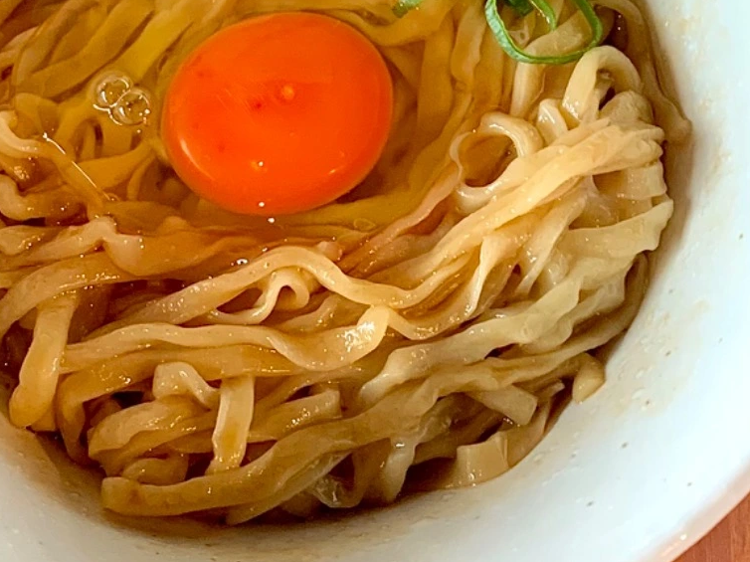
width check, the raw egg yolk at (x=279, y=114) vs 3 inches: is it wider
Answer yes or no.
no
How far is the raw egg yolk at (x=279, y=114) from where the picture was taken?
About 0.255 meters from the camera.
